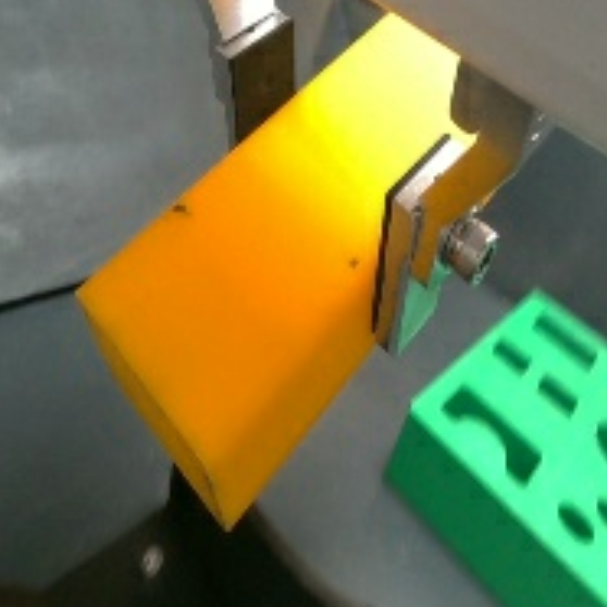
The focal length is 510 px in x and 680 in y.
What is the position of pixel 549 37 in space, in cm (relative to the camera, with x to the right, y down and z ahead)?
(2.7, -2.2, 5.8)

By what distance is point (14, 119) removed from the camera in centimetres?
37.3

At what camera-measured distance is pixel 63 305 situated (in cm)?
37.2

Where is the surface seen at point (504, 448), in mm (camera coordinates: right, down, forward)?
(137, 74, 342)

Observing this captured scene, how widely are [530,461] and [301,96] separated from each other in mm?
271

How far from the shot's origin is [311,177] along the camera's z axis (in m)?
0.12

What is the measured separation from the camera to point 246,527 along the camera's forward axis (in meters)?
0.23

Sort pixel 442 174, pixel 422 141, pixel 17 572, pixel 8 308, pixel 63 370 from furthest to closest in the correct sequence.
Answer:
pixel 8 308 → pixel 63 370 → pixel 17 572 → pixel 422 141 → pixel 442 174

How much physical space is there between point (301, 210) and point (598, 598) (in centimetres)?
24.8

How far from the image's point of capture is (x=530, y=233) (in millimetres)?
547

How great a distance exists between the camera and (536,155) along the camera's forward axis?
21.37 inches

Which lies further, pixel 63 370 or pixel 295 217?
pixel 63 370

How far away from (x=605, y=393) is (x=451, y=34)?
39.9 cm

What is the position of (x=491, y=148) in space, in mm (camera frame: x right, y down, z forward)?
(35, -22, 96)

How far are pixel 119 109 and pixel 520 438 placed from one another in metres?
0.37

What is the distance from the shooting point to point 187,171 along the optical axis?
465 mm

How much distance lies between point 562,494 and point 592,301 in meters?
0.26

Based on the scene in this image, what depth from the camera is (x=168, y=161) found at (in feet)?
1.49

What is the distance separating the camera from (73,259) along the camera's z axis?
0.38 metres

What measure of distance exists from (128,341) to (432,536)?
0.27 meters

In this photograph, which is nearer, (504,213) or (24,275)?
(24,275)

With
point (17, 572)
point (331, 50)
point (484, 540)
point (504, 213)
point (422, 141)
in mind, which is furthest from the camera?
point (331, 50)

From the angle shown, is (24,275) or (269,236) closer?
(269,236)
